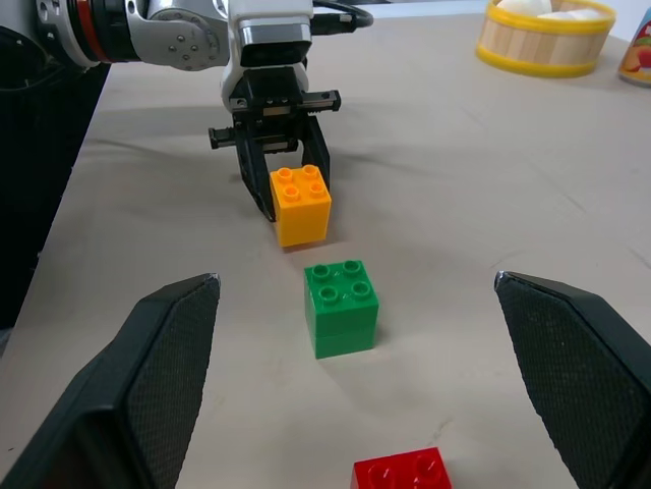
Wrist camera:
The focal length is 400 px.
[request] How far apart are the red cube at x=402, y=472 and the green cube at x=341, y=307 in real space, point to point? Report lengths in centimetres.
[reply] That's roughly 7.5 cm.
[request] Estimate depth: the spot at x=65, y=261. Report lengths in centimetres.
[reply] About 25.6 cm from the camera.
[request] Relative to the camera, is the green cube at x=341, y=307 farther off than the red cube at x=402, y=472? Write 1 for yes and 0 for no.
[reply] 1
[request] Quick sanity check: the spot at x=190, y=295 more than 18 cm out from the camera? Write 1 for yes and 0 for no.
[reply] 0
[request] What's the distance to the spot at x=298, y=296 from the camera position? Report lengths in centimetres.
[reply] 23.7 cm from the camera.
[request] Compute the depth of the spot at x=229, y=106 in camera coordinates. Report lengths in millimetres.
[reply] The camera is 279 mm from the spot at x=229, y=106.
